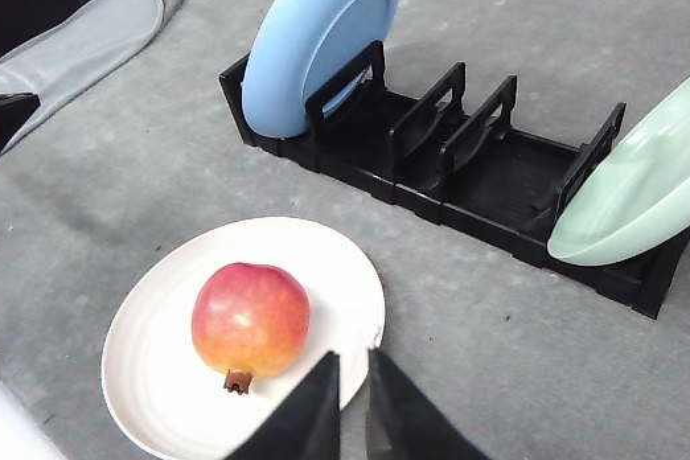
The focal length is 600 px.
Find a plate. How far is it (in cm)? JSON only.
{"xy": [169, 401], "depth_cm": 41.2}
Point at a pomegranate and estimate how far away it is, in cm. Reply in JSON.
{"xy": [251, 307], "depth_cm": 37.3}
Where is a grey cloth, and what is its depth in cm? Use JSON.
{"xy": [627, 417], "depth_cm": 35.7}
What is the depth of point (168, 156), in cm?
60.9
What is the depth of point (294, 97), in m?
0.482
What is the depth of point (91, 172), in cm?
61.4
